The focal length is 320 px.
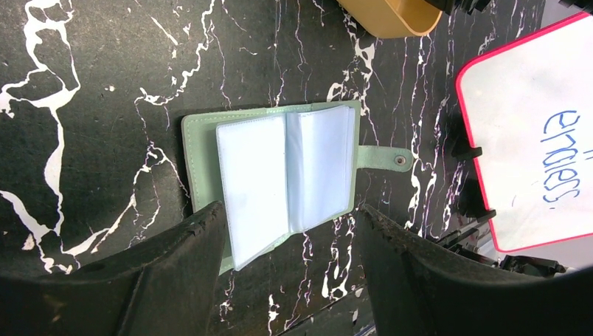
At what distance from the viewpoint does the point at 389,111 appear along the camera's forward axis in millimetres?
317

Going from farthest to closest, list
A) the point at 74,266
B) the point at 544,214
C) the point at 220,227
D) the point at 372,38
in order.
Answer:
the point at 544,214
the point at 372,38
the point at 74,266
the point at 220,227

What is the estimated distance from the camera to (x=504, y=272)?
0.220 feet

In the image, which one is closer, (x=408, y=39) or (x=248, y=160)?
(x=248, y=160)

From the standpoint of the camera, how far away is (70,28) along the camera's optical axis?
143mm

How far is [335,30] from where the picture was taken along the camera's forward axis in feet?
0.812

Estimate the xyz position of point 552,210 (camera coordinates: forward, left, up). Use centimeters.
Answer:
(49.4, -40.0, -6.6)

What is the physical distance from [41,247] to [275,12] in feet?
0.616

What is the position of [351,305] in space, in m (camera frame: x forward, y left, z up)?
(0.353, -0.061, -0.153)

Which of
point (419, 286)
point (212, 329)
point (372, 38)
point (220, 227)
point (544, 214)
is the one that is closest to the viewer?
point (419, 286)

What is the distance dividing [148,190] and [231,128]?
59mm

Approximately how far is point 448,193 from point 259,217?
344 mm

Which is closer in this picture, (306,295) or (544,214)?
(306,295)

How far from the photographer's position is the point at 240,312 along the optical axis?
244 millimetres

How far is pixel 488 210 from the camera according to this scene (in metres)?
0.498

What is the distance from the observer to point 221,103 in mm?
199

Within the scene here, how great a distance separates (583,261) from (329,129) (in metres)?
0.658

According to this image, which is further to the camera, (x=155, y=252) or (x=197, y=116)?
(x=197, y=116)

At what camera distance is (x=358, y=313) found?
14.34 inches

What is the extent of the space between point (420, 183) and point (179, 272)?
0.357 metres

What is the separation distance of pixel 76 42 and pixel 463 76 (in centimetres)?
35.3

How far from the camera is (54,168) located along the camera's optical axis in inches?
5.88

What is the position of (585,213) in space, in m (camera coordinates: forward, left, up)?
(0.495, -0.453, -0.071)
